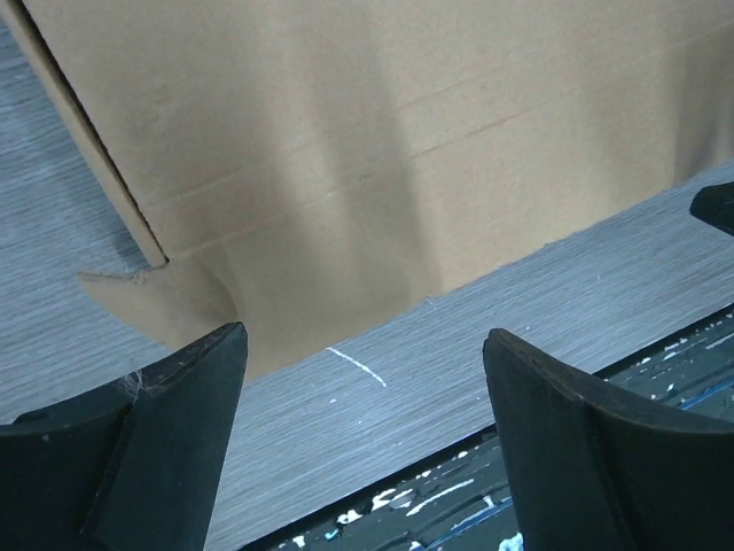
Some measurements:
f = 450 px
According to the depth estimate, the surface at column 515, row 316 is 10 inches from the camera.
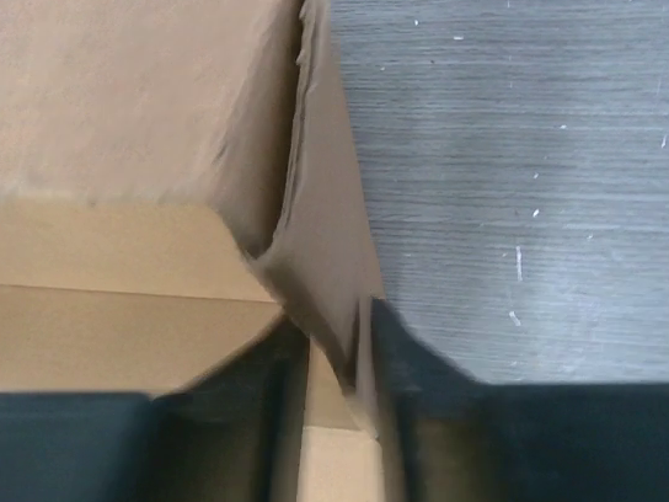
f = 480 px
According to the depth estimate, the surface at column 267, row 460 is 3 inches from the camera.
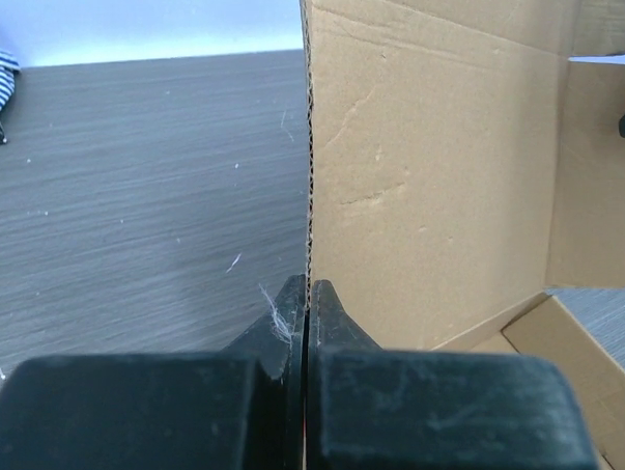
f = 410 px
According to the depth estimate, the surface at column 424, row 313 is 9 inches from the camera.
